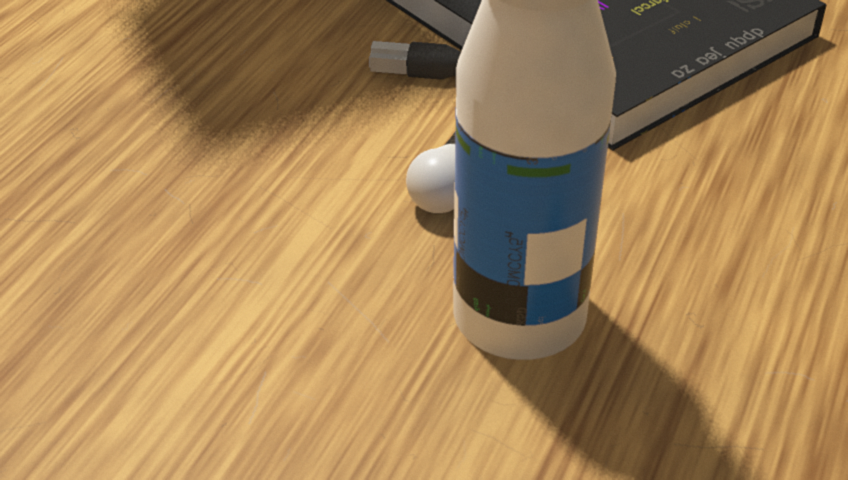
[request] Guess how far the plug at (415, 59) is from the lens. Tell me briefly.
[reply] About 18.4 inches.
[request] In this image, which is closer: the spot at (557, 20) or the bulb at (433, 178)? Tell me briefly.
[reply] The spot at (557, 20), I think.
[request] How much distance separates the camera from the spot at (7, 373)? Answer in a sentence.
[reply] It's about 14.3 inches away.
[request] depth check: the spot at (734, 340) vs the spot at (502, 165), which is farther
Answer in a sentence.
[reply] My answer is the spot at (734, 340).
